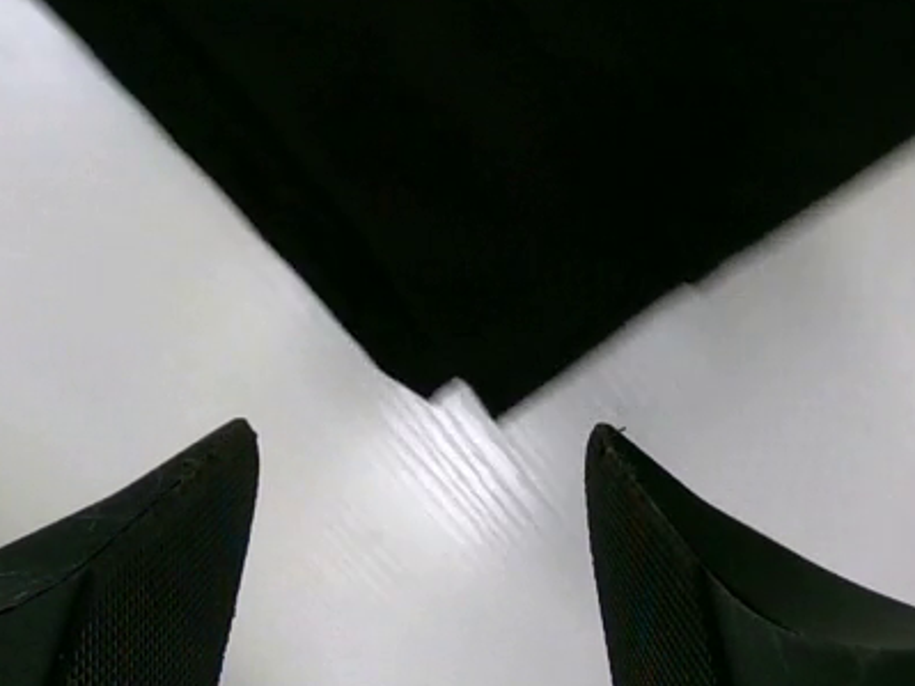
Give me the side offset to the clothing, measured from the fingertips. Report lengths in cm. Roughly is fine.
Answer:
Right 2 cm.
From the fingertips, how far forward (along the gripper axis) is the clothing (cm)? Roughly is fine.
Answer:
Approximately 11 cm.
